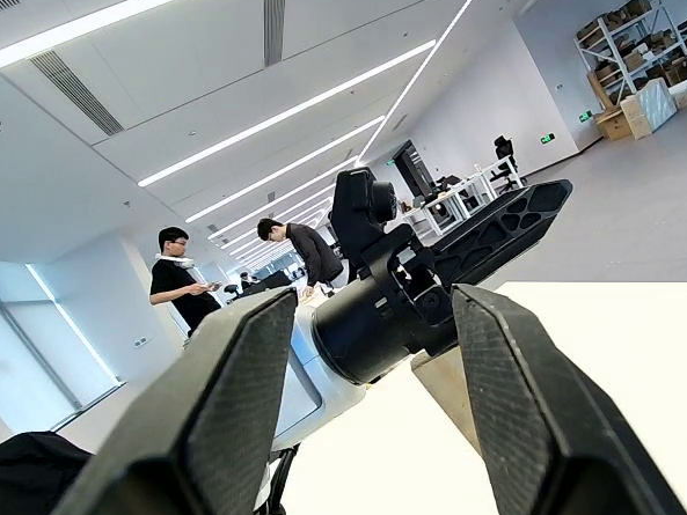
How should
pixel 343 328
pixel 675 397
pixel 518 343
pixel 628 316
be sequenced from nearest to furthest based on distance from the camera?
1. pixel 518 343
2. pixel 343 328
3. pixel 675 397
4. pixel 628 316

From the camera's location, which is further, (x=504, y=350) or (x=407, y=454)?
(x=407, y=454)

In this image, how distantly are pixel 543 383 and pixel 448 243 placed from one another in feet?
0.381

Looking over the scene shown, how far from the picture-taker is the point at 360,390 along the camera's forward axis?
6.76 inches

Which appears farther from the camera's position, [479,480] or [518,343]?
[479,480]

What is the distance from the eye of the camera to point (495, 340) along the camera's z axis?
6.6cm

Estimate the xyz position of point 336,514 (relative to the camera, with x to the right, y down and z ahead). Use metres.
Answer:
(-0.009, 0.344, 0.456)

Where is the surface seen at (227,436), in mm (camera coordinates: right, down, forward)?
(-20, 31, 61)

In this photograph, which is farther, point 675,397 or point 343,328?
point 675,397

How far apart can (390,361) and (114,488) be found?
13.5 centimetres

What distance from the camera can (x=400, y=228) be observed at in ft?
0.557

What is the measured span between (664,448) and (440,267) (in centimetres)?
29.6

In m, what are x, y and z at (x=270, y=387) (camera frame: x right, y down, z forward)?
(-0.017, 0.030, 0.080)

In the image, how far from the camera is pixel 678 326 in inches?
14.80

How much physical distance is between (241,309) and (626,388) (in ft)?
1.446

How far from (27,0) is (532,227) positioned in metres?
2.613

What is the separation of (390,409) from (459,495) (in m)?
0.250

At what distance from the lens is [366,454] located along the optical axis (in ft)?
1.743

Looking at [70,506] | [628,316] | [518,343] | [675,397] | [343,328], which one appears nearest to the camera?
[70,506]

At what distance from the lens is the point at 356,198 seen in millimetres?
176

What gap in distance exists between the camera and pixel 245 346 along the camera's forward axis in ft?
0.222

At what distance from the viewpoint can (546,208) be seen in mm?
148

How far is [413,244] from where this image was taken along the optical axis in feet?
0.548
